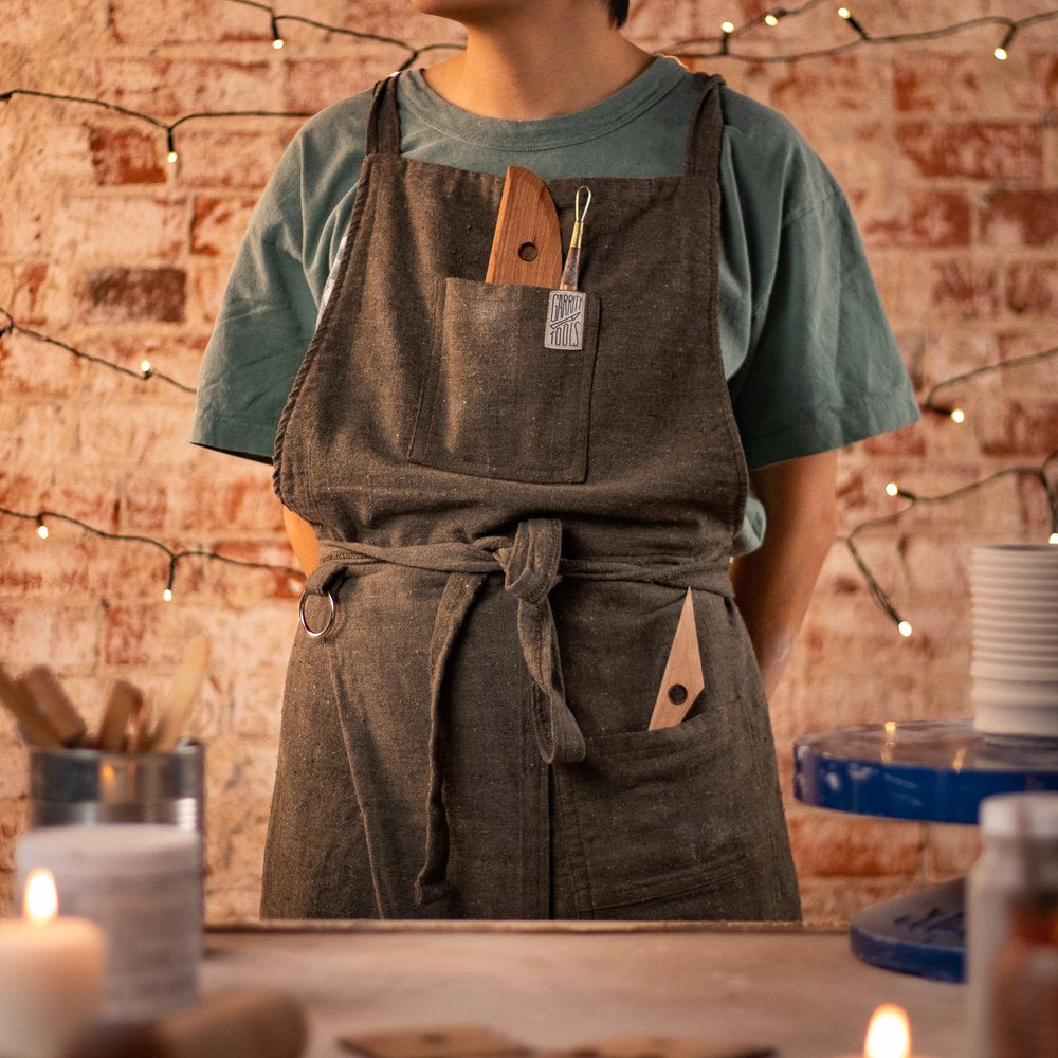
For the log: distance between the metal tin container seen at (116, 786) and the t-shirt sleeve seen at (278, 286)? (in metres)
About 0.737 m.
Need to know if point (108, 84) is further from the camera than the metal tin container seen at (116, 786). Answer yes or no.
Yes.
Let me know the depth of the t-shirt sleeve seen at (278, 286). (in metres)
2.017 m.
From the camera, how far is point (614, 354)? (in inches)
I'd say 73.2 in.
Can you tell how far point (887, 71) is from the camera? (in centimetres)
Close to 261.2 cm.
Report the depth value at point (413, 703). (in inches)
The camera is 71.6 in from point (413, 703).
